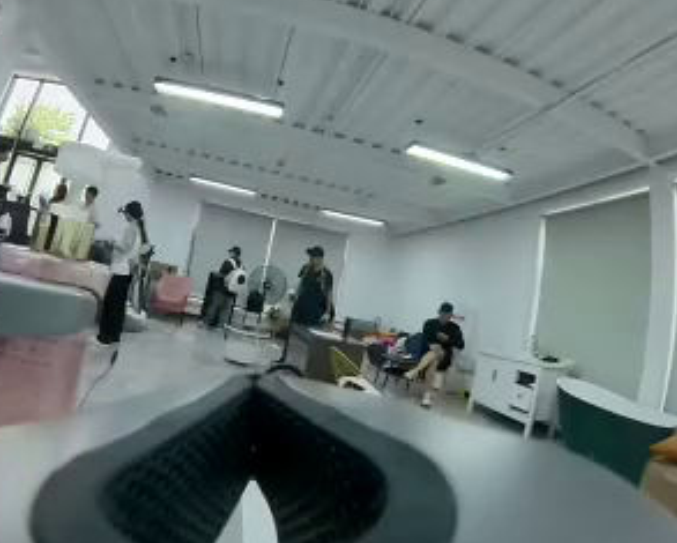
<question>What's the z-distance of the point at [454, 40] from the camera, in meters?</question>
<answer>2.067 m</answer>
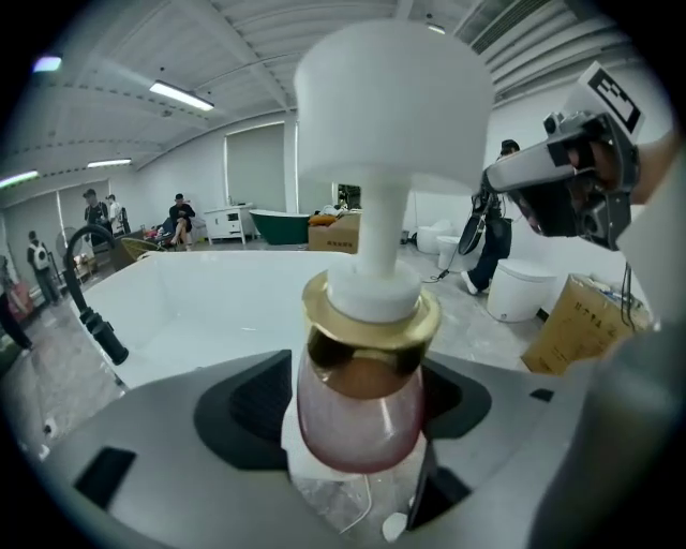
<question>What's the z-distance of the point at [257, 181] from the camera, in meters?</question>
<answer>2.951 m</answer>
